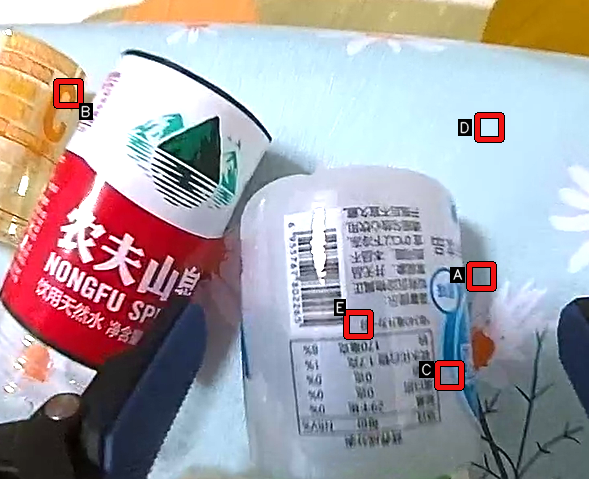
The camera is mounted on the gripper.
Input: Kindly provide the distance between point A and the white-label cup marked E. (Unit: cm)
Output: 6.9 cm
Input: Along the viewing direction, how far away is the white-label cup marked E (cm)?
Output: 10.6 cm
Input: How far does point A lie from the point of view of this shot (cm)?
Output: 15.5 cm
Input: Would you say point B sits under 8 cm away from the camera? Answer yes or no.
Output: No
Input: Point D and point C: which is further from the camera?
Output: Point D
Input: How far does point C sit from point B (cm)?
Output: 17.8 cm
